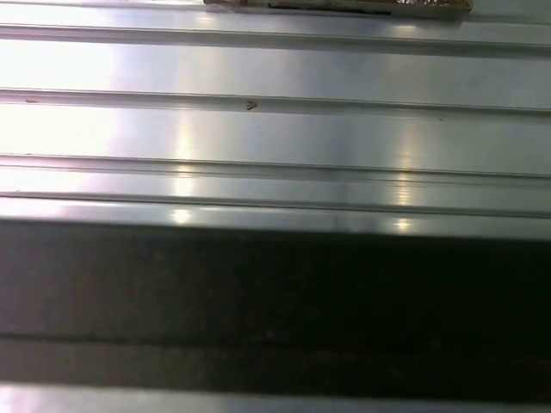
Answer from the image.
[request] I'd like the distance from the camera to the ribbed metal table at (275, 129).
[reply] ~20.6 centimetres
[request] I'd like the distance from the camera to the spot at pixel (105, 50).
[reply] ~20.5 centimetres
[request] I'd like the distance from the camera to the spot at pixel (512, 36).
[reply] ~20.3 centimetres
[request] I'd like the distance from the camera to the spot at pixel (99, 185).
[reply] ~20.3 centimetres
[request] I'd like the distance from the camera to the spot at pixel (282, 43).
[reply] ~20.5 centimetres
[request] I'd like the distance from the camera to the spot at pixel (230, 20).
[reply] ~20.6 centimetres
